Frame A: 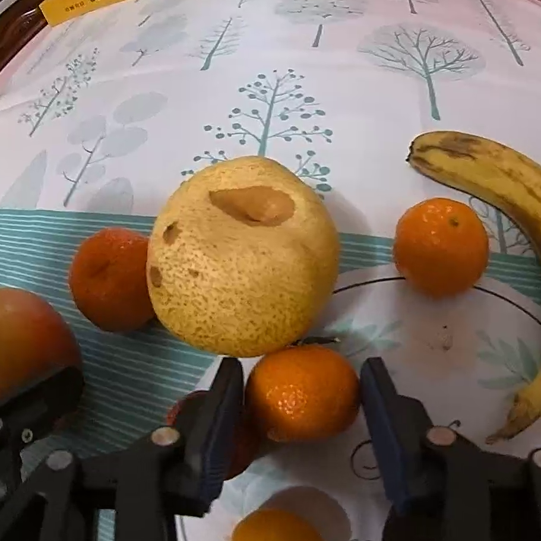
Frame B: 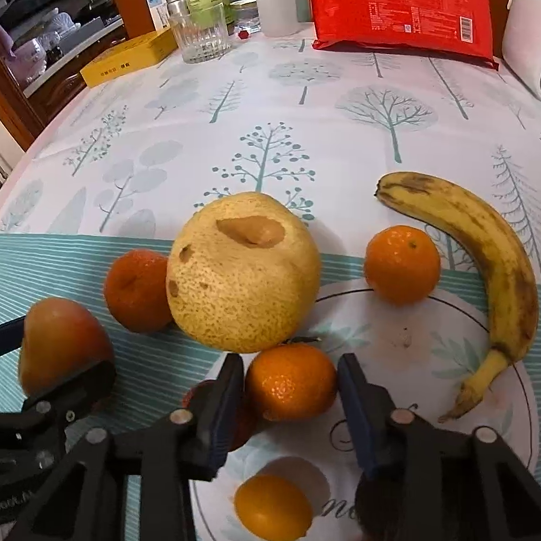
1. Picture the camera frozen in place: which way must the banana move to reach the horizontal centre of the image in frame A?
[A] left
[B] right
A
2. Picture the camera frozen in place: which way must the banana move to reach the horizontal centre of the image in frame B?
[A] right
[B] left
B
